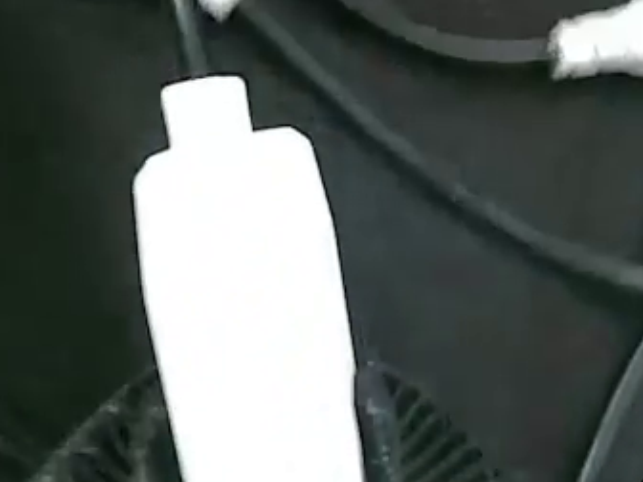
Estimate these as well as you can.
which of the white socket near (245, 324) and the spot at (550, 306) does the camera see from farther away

the spot at (550, 306)

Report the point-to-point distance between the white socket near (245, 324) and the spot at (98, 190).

2.1 inches

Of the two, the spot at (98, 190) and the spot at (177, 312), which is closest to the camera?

the spot at (177, 312)

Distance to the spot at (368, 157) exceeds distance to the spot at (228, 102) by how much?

2.1 inches

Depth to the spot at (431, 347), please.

6.5 inches

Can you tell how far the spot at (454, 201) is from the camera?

6.7 inches

